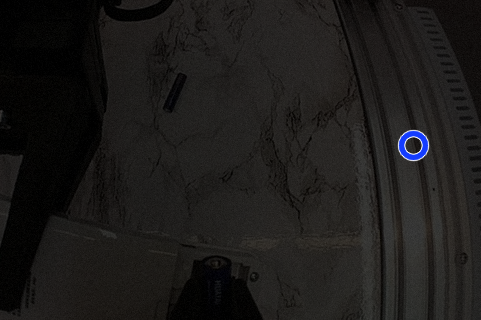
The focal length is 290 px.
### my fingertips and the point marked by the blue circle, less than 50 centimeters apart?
yes

